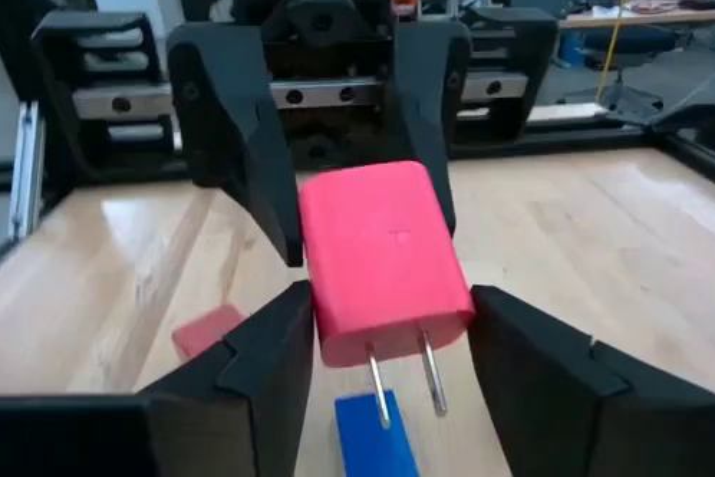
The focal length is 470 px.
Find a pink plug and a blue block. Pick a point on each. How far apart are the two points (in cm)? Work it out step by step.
Pink plug: at (391, 290), depth ≈ 9.6 cm
Blue block: at (375, 447), depth ≈ 23.1 cm
Gap in the image plane ≈ 9.9 cm
Depth gap = 23.1 - 9.6 = 13.5 cm
Total distance = sqrt(gap in the image plane^2 + depth gap^2) = sqrt(9.9^2 + 13.5^2) = 16.7 cm
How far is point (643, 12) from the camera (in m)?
1.960
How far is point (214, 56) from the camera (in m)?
0.139
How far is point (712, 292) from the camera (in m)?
0.341
